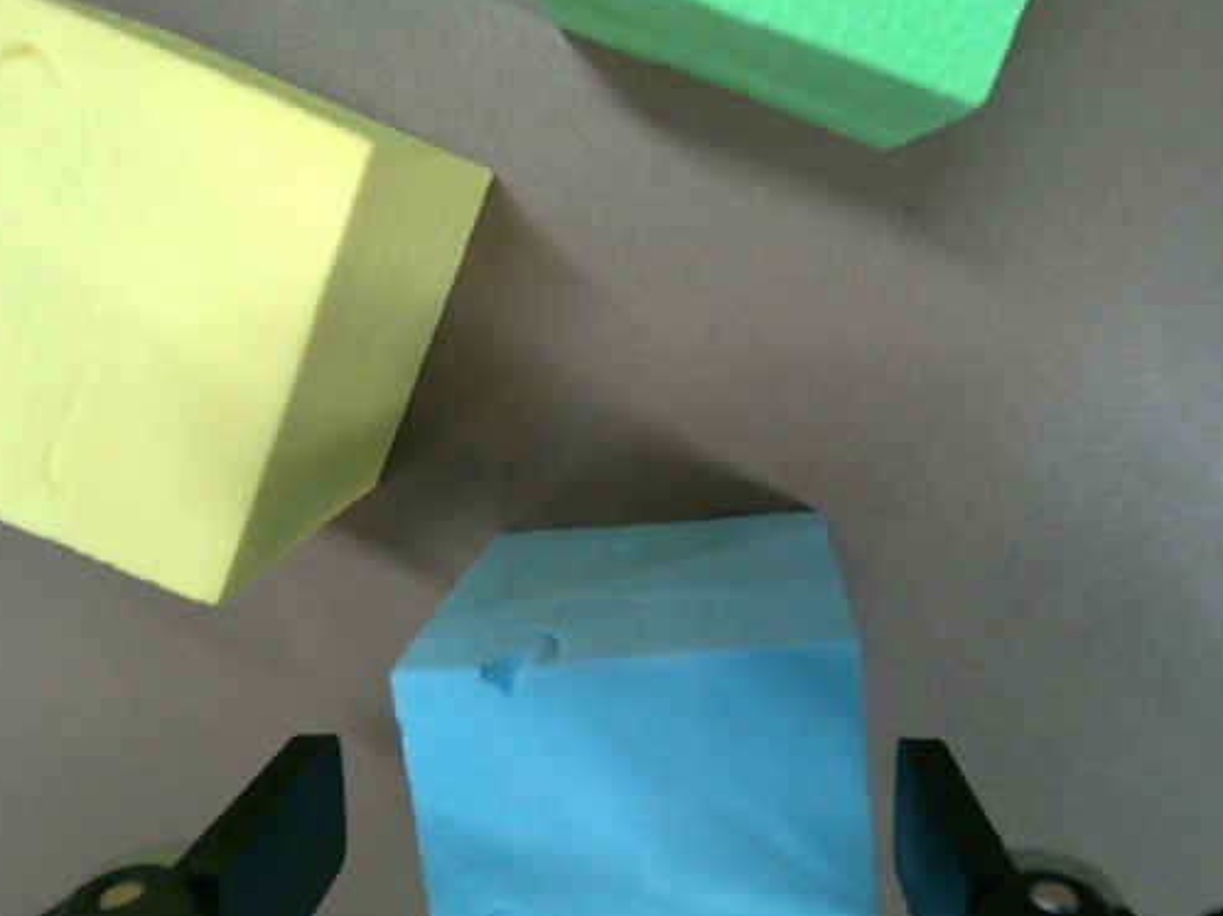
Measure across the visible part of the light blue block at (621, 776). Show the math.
Actual span ≈ 5.8 cm
Edges: (410, 791), (863, 759)
Apparent span = √((863 − 410)² + (791 − 759)²) = 454 px
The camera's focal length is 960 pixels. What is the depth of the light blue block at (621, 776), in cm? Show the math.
Distance = focal length × actual span ÷ apparent span = 960 × 5.8 ÷ 454 = 12.3 cm
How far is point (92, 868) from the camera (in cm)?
19.5
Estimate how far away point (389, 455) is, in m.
0.18
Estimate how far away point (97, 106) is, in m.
0.11
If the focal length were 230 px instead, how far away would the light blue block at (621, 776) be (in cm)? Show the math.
Distance = focal length × actual span ÷ apparent span = 230 × 5.8 ÷ 454 = 2.9 cm
